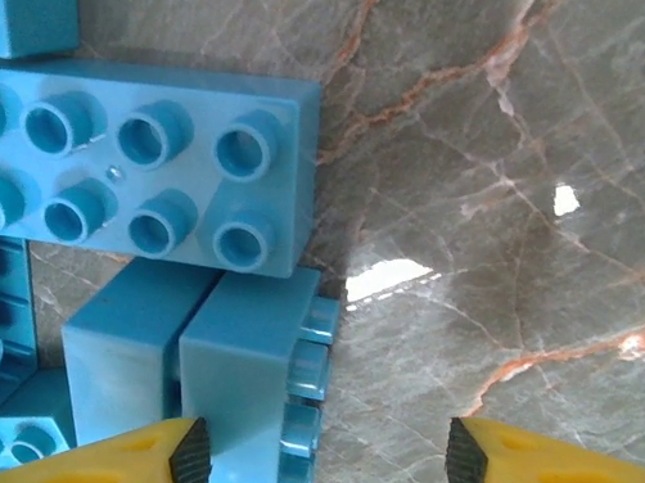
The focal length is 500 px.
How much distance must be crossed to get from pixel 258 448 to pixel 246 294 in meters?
0.029

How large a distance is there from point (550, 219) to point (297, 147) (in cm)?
5.1

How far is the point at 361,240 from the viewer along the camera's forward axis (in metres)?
0.105

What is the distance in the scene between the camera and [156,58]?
0.315 feet

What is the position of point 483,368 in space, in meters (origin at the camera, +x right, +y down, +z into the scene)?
(0.037, 0.029, 0.114)

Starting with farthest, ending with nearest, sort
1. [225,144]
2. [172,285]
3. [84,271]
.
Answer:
[84,271] → [172,285] → [225,144]

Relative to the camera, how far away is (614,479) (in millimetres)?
66

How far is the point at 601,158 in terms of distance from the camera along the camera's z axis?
3.53 inches

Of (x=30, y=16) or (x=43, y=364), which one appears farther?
(x=43, y=364)

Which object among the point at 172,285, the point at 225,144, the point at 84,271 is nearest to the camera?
the point at 225,144

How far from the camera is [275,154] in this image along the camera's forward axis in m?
0.079

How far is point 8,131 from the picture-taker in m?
0.086

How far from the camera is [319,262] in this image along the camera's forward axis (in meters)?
0.109

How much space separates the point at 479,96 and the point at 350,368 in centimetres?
6.8

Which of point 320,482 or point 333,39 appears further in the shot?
point 320,482

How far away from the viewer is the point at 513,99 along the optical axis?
88 mm

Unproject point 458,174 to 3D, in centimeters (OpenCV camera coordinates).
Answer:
(2.6, -1.3, 9.5)

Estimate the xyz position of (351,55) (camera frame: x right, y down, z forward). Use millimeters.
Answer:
(5, -33, 90)

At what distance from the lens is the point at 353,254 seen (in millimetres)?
107

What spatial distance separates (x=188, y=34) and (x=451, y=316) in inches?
3.06

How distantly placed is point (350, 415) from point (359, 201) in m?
0.058

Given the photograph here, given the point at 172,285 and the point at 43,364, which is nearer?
the point at 172,285

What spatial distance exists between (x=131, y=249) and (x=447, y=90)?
63 mm
